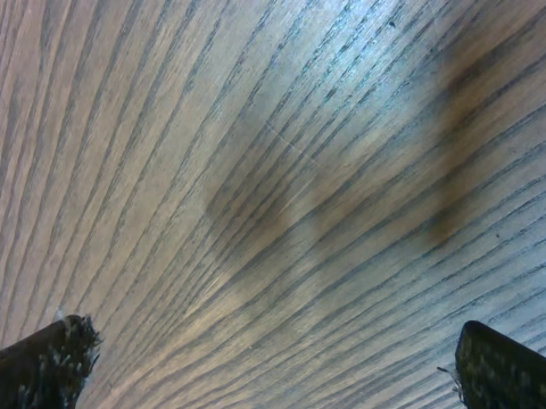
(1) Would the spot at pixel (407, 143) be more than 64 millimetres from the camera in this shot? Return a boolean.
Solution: True
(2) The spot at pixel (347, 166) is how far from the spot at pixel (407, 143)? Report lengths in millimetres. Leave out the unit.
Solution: 20
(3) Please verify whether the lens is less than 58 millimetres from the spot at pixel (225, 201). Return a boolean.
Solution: False
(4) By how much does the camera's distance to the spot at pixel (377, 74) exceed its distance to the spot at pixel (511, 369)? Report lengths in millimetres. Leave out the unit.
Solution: 34
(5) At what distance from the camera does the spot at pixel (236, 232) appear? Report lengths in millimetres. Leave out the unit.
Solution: 145
